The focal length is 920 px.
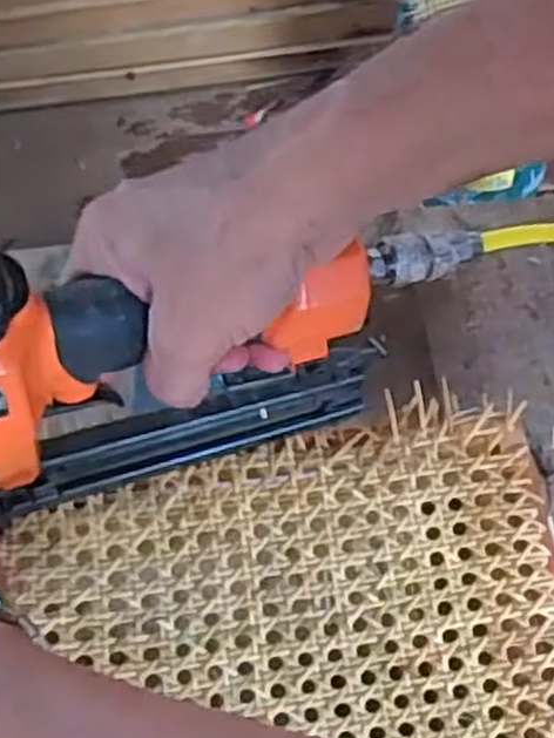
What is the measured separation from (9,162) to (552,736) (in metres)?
1.701

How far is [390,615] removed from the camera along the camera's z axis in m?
0.431

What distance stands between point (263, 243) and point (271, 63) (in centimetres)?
169.9

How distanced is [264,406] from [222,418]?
0.073 feet

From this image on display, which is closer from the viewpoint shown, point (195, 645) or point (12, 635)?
point (12, 635)

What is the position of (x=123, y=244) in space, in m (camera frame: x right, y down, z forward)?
(-0.054, -0.044, 0.356)

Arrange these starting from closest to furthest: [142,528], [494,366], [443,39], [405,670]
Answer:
1. [443,39]
2. [405,670]
3. [142,528]
4. [494,366]

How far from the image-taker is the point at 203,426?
0.456 m

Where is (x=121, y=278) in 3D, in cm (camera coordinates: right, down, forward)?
(-5.6, -3.2, 36.5)

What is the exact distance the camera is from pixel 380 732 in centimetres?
40.5

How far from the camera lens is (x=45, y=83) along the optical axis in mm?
1919

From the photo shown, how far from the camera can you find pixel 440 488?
0.461 m

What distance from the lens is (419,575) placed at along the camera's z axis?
1.441ft

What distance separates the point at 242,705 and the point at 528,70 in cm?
29.3

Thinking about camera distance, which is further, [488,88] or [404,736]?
[404,736]

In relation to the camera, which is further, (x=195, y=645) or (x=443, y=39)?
(x=195, y=645)

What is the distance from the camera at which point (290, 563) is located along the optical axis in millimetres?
448

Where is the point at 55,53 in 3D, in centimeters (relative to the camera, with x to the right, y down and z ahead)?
(-39.4, -57.3, 186.7)

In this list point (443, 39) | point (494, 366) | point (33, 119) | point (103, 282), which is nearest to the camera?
point (443, 39)

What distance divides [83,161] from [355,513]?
60.16 inches

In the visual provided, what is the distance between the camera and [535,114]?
31.2 cm

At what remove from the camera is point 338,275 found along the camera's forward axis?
38.5 centimetres

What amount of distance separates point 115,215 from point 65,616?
7.53 inches
